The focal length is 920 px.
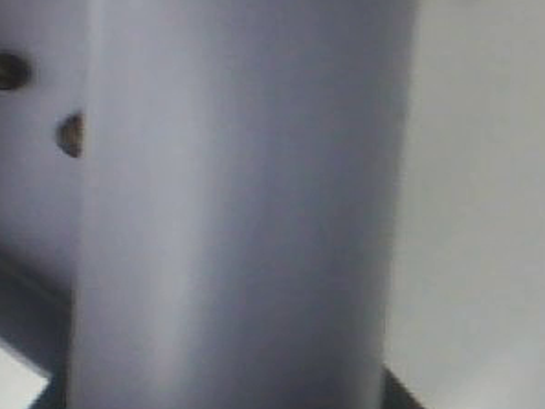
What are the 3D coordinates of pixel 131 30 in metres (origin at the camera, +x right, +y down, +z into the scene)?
(-0.013, -0.016, 0.081)

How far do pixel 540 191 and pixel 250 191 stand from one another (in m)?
0.10

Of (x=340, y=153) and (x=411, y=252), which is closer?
(x=340, y=153)

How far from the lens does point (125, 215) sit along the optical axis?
0.08 meters

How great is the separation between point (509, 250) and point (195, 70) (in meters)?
0.11

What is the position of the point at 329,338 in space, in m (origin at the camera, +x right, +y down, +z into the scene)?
(0.005, 0.012, 0.086)

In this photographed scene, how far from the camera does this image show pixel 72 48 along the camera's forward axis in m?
0.18

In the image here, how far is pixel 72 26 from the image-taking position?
0.604ft

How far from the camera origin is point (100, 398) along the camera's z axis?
0.09 metres

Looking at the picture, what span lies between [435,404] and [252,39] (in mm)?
125

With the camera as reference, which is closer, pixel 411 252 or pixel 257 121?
pixel 257 121

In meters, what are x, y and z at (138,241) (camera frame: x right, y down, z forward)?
(-0.012, 0.003, 0.083)

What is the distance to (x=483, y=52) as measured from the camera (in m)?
0.17

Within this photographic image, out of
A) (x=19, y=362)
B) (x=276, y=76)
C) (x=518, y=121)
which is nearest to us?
(x=276, y=76)

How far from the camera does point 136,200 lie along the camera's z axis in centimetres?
8.3

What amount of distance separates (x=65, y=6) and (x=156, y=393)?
119 mm

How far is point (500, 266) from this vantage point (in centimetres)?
17.6

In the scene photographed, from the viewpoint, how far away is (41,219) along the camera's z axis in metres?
0.20

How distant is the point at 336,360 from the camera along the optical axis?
0.285 feet

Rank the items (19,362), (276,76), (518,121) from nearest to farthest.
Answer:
(276,76) < (518,121) < (19,362)

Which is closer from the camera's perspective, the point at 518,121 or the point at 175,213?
the point at 175,213

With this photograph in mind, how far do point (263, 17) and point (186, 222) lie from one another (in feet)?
0.06

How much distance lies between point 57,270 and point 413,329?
0.254ft
